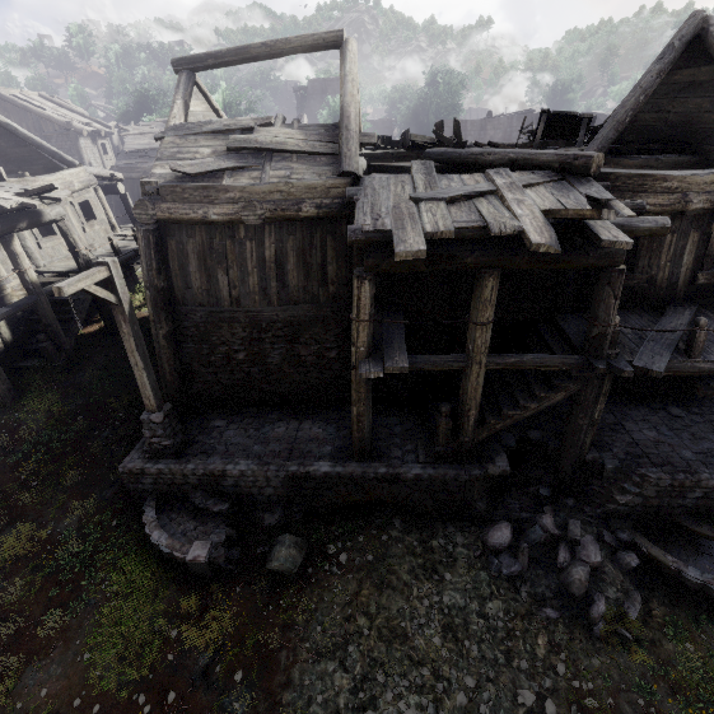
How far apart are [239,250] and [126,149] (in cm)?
2753

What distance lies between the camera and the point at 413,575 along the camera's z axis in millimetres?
8656

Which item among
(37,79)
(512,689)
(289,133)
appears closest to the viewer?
(512,689)

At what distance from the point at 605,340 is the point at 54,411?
14.2m

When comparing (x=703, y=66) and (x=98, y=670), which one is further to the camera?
(x=703, y=66)

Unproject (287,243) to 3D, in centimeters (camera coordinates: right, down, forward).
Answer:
(-165, -267, 939)

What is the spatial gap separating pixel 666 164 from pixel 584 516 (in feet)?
30.1

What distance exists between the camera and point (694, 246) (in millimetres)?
9208

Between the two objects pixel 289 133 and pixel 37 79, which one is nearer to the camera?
pixel 289 133

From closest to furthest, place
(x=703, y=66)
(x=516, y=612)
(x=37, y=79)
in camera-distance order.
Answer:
(x=516, y=612) < (x=703, y=66) < (x=37, y=79)

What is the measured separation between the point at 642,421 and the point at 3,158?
83.5 feet

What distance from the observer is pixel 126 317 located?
27.3ft

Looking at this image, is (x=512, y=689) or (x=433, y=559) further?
(x=433, y=559)

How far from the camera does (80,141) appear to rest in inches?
1199

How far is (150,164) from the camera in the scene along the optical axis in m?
29.2

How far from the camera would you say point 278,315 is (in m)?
10.1

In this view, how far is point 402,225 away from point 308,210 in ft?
9.89

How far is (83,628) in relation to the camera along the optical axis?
319 inches

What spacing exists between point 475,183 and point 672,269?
528cm

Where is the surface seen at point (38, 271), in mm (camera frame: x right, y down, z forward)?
(-11718, -3166, 14659)

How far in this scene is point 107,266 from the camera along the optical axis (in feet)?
25.6

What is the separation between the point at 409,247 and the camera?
6.24m

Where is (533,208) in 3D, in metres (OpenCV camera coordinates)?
(3.01, -2.56, 6.93)
